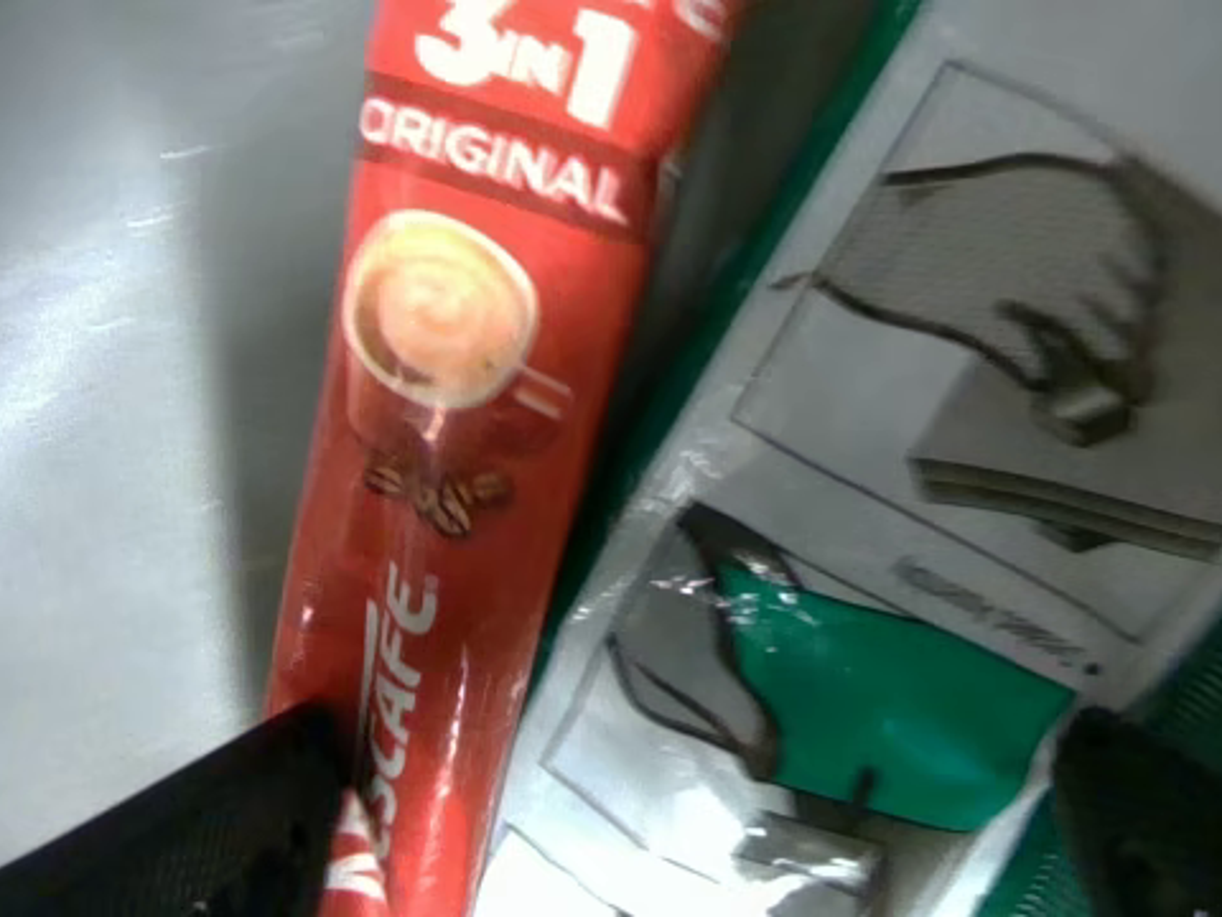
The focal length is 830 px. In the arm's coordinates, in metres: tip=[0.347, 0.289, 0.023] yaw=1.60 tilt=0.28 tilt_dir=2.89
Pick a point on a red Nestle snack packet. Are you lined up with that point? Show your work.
Red Nestle snack packet: pixel (533, 92)
Going straight down, the gripper lands at: (686, 752)
Offset right in the picture ≈ -0.015 m
Offset up in the picture ≈ 0.067 m
Picture right, in the arm's axes = (cos(yaw), sin(yaw)) = (cos(1.60), sin(1.60)) = (-0.029, 1.000)
Picture up, in the arm's axes = (-sin(yaw), cos(yaw)) = (-1.000, -0.029)
Move = offset right · picture right + offset up · picture up = -0.015 · (-0.029, 1.000) + 0.067 · (-1.000, -0.029) = (-0.067, -0.017) m
New position = tip + move = (0.347, 0.289) + (-0.067, -0.017) = (0.280, 0.272) m
Length of the move = √((-0.067)² + (-0.017)²) = 0.069 m
Lined up (within 0.02 m)? 0.069 ≥ 0.02, so no
